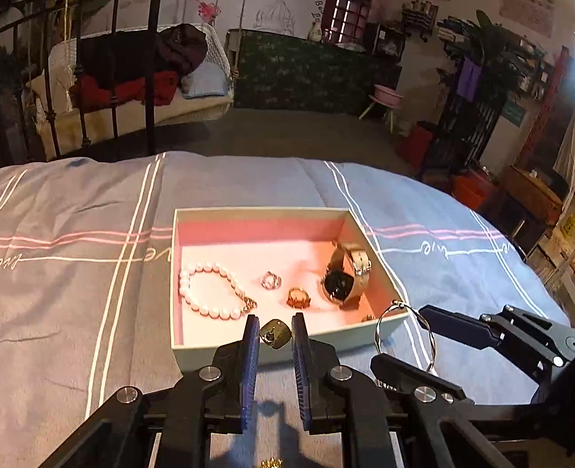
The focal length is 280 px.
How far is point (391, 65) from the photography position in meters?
2.534

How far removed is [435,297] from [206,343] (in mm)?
270

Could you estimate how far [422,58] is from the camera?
2.349 m

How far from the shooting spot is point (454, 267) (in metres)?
0.356

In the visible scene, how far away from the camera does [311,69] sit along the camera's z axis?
222.9cm

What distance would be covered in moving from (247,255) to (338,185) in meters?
0.223

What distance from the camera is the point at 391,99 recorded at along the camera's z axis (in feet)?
7.884

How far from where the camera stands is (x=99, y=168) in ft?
1.294

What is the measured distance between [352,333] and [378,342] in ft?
0.148

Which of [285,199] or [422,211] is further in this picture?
[422,211]

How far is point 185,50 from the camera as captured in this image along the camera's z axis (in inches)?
49.32

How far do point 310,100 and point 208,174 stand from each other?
2395mm

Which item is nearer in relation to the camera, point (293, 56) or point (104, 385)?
point (104, 385)

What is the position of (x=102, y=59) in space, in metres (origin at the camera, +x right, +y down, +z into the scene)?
(-0.968, -0.959, 0.988)

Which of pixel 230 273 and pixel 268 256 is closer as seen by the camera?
pixel 230 273

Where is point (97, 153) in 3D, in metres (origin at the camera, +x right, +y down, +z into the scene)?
(-0.987, -0.443, 1.146)

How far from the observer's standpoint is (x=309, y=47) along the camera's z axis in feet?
6.824

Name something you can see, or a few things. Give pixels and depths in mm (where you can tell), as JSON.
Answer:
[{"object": "grey bedspread", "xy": [31, 299]}, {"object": "pearl bracelet", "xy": [212, 290]}, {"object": "gold ring", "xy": [298, 298]}, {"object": "watch", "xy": [344, 277], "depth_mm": 288}, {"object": "silver ring", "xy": [271, 280]}, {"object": "pale green jewelry box", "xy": [199, 359], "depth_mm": 175}]
